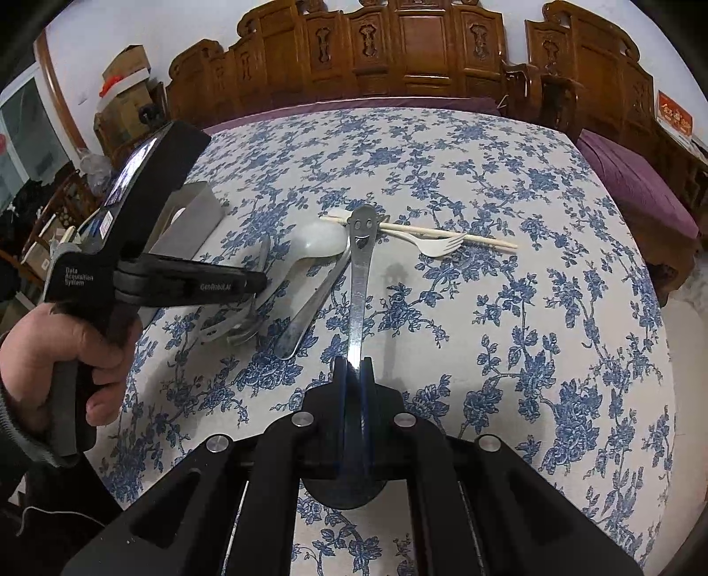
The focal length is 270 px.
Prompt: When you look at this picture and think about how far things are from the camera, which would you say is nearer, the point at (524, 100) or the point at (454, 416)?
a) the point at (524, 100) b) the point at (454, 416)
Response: b

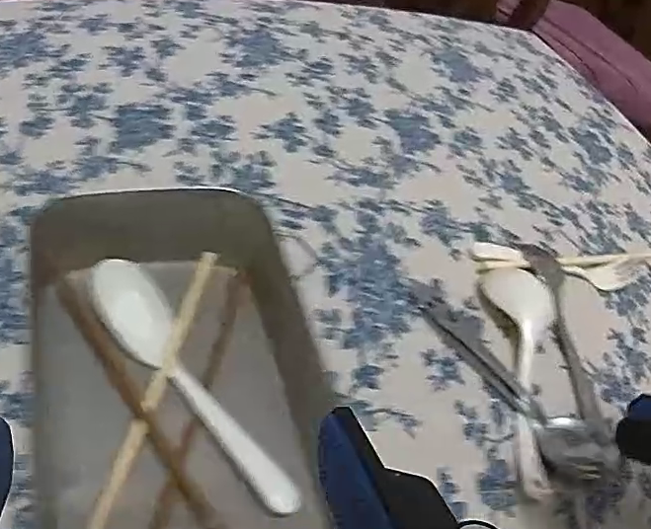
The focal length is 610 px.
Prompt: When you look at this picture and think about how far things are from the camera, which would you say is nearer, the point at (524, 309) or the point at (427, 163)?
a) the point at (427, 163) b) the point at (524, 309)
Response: b

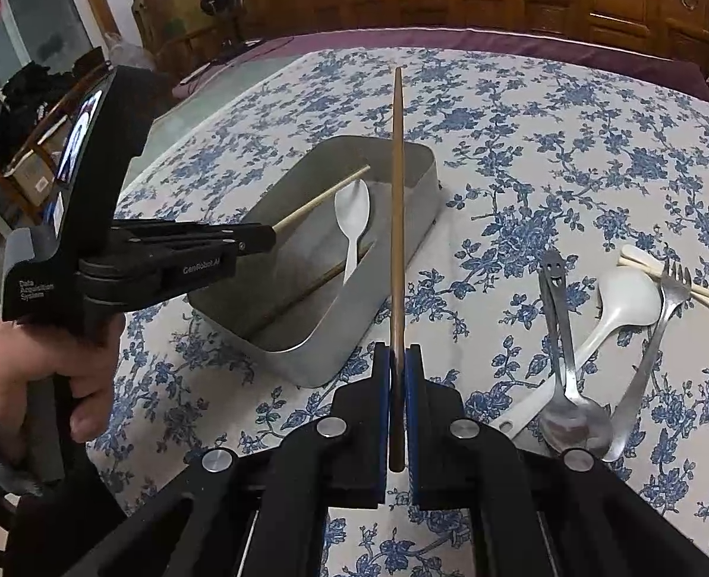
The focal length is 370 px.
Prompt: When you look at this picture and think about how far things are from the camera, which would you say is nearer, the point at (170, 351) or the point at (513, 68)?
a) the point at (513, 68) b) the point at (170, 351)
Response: b

